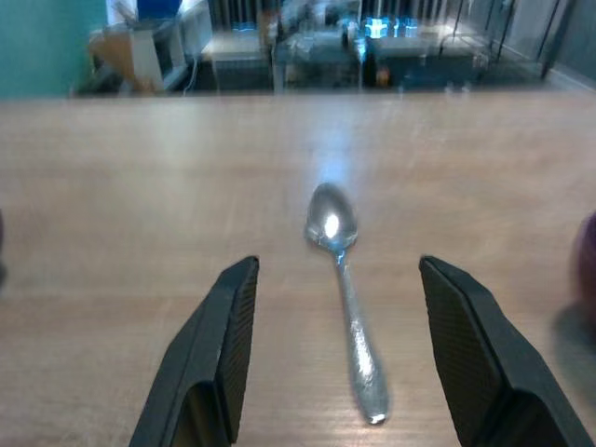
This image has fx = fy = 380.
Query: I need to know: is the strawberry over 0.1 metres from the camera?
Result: I'd need a view that shows the strawberry, and this one doesn't.
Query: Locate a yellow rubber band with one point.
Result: I can't spot any yellow rubber band.
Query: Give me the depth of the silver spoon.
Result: I'd estimate 0.226 metres.
